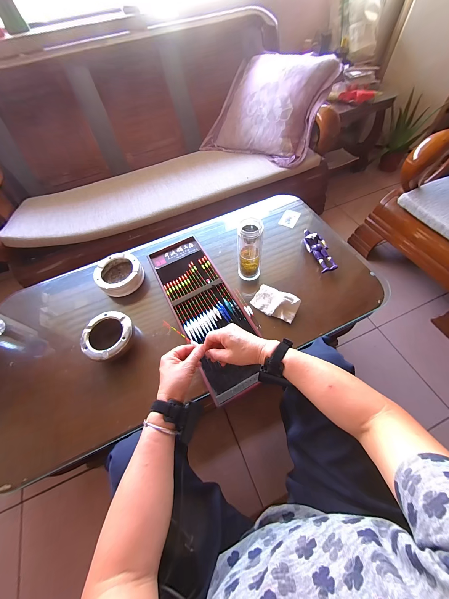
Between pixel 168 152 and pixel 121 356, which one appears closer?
pixel 121 356

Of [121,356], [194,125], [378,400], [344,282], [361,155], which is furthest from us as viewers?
[361,155]

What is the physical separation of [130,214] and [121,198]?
0.171m

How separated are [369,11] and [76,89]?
1692 mm

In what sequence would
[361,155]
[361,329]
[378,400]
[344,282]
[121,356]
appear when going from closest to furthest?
[378,400] < [121,356] < [344,282] < [361,329] < [361,155]

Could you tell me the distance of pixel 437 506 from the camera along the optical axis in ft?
0.666

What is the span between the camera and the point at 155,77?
1.217 metres

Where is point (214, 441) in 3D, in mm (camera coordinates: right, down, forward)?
(-42, 611, 957)

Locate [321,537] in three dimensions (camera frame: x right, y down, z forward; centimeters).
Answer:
(11.4, 27.8, 26.0)

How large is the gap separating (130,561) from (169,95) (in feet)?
5.990

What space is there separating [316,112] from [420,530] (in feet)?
4.809

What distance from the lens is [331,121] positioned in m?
1.090

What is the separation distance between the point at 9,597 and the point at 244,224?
5.213ft

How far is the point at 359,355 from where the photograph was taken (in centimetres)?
100.3

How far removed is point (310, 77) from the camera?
1.066 metres

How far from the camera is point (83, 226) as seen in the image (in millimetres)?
1028

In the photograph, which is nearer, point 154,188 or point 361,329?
point 361,329

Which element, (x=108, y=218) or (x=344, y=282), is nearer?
(x=344, y=282)

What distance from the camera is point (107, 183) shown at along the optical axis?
123.7 centimetres

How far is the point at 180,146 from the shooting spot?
147.0 centimetres

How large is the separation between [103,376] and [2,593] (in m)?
1.002

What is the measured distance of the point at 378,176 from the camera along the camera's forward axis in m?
1.604

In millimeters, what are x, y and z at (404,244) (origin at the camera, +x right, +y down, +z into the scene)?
(867, -265, 1065)
